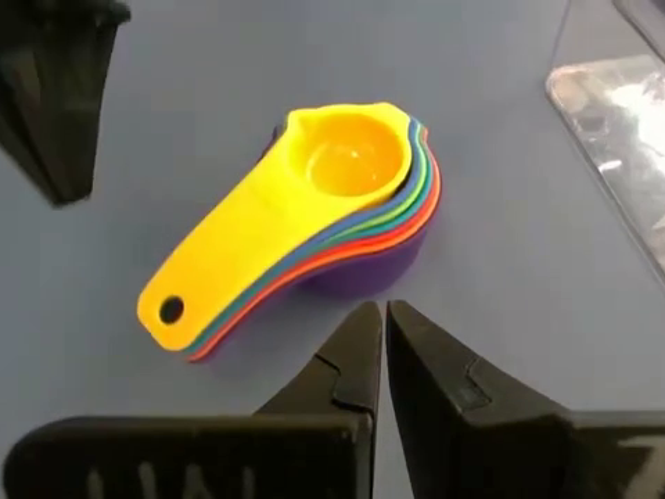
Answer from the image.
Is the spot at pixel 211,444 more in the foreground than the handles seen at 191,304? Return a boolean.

true

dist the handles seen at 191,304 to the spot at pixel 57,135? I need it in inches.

Approximately 3.4 in.

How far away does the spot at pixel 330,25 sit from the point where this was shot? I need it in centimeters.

The spot at pixel 330,25 sits about 35.5 cm away.

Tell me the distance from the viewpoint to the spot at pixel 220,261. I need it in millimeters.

About 178 mm.

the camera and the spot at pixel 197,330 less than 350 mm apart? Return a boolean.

true

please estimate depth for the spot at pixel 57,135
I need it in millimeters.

The depth is 182 mm.

